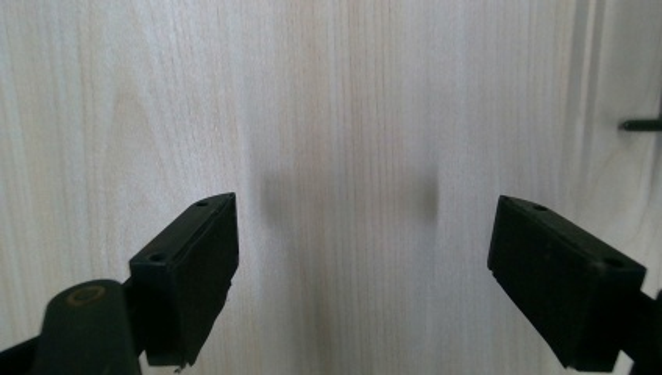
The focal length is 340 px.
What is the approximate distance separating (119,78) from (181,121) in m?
0.025

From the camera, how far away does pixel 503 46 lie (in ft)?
0.395

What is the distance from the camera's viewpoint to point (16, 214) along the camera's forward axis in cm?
12.3

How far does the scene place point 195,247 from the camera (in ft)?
0.231

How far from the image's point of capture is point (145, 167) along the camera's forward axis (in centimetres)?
12.2

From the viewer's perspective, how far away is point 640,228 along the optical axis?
134 mm

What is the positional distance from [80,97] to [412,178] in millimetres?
122

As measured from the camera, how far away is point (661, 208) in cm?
13.2

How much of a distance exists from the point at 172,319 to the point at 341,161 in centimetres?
7.8

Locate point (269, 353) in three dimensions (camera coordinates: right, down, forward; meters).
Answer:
(-0.025, 0.067, 0.137)

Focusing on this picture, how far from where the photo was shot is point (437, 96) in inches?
4.82

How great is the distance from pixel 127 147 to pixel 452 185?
0.120 m

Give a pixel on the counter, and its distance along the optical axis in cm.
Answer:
[344, 100], 12.1 cm

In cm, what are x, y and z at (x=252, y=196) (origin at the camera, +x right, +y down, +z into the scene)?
(-2.9, 0.3, 12.6)

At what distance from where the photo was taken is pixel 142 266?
0.205 feet
